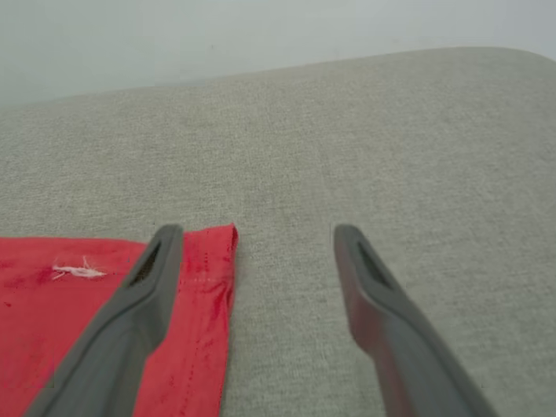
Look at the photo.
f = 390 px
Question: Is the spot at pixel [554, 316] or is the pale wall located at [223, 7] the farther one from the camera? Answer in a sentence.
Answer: The pale wall located at [223, 7], it's more distant.

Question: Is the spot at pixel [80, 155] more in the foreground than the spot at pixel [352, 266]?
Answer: no

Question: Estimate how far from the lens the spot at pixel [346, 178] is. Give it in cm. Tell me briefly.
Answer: About 23.1 centimeters from the camera.

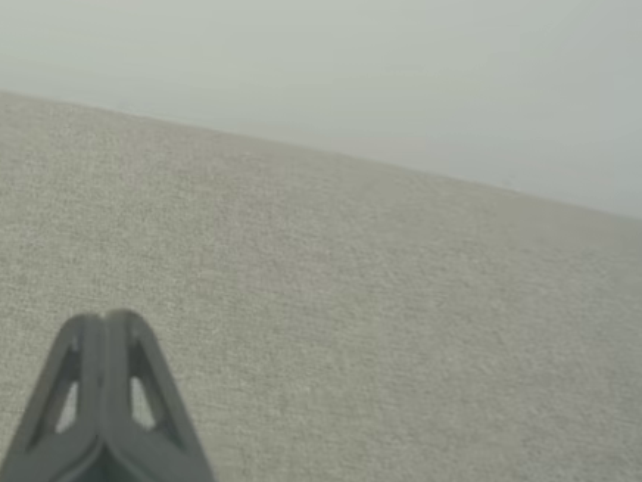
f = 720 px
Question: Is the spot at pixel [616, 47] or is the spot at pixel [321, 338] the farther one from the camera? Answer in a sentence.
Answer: The spot at pixel [616, 47], it's more distant.

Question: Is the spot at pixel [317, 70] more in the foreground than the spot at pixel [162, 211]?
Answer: no

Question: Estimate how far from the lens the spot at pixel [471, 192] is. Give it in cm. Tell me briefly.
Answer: About 50.0 centimeters from the camera.

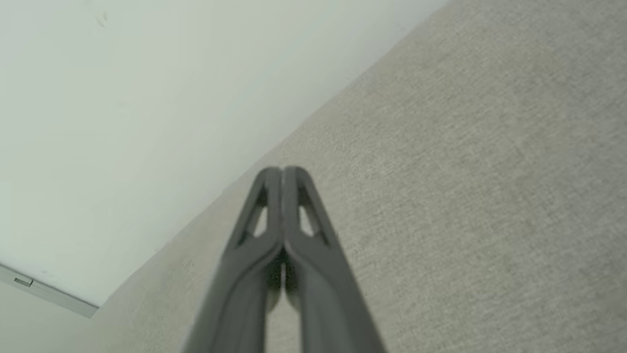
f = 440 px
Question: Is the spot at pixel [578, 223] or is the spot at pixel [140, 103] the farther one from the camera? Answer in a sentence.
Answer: The spot at pixel [140, 103], it's more distant.

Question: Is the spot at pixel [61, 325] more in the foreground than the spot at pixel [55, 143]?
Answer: no

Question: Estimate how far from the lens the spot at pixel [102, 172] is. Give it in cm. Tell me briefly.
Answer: About 75.0 centimeters from the camera.

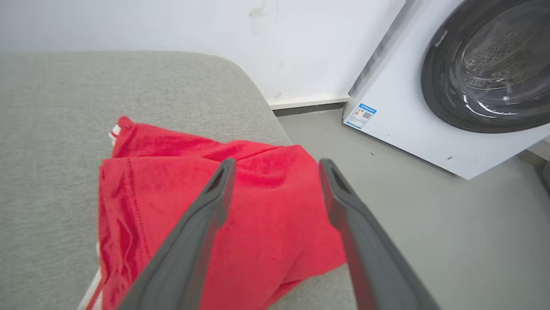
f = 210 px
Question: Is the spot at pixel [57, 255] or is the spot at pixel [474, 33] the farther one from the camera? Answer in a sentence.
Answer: The spot at pixel [474, 33], it's more distant.

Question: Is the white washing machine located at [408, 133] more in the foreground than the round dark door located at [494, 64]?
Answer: no

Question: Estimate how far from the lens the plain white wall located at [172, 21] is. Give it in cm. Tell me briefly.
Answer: About 43.7 centimeters from the camera.

